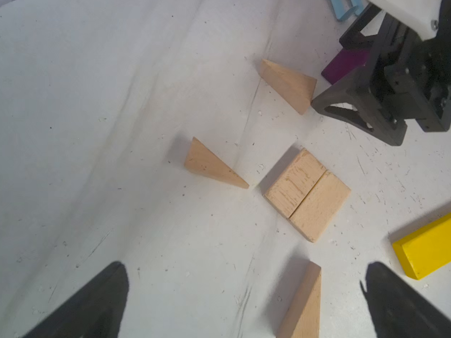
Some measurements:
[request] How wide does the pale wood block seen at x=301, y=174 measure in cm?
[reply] 3.0 cm
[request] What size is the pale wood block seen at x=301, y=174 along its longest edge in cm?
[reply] 5.9 cm
